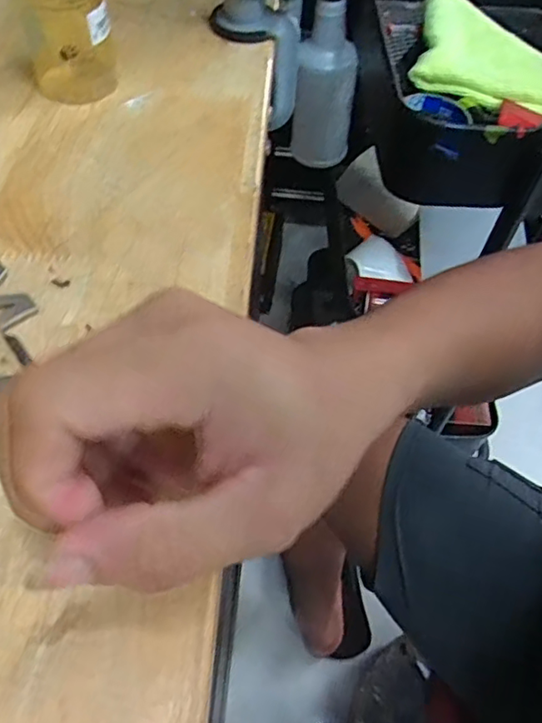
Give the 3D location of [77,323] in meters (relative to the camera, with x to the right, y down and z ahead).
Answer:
(-0.090, -0.018, 0.273)

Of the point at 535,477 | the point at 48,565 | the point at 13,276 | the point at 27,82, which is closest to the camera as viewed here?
the point at 48,565

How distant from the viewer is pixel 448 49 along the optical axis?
2.034 ft

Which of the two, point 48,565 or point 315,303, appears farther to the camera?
point 315,303

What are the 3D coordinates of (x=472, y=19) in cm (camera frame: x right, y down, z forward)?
(23.2, -39.5, 66.6)

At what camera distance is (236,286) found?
28.9 cm

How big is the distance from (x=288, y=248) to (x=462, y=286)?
3.809 feet

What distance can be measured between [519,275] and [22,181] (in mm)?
285

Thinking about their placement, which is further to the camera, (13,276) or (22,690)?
(13,276)

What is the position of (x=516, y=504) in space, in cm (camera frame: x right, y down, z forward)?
(22.6, 13.1, 54.6)

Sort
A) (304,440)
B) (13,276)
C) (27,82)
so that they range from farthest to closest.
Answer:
(27,82) → (13,276) → (304,440)

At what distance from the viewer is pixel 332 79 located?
0.74m

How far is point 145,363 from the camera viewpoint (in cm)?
15.0

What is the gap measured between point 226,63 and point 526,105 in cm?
37.9

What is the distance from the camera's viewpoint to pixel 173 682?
198 mm

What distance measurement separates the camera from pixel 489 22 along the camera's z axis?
0.67 m

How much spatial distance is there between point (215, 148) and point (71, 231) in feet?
0.33

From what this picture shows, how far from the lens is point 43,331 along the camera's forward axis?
0.27 meters

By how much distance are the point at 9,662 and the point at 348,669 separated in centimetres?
87.0

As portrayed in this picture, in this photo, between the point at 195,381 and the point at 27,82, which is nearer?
the point at 195,381

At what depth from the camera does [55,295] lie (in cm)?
28.1

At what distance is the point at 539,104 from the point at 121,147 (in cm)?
47.6

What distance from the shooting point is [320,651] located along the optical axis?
954mm
